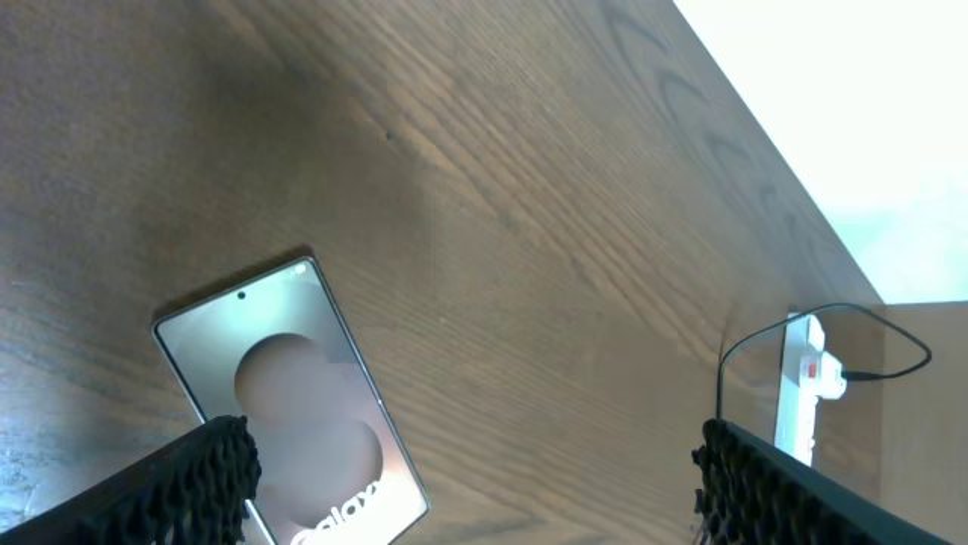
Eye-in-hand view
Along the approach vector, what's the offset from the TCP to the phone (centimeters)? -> 12.5 centimetres
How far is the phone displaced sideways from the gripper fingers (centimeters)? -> left: 11.0 centimetres
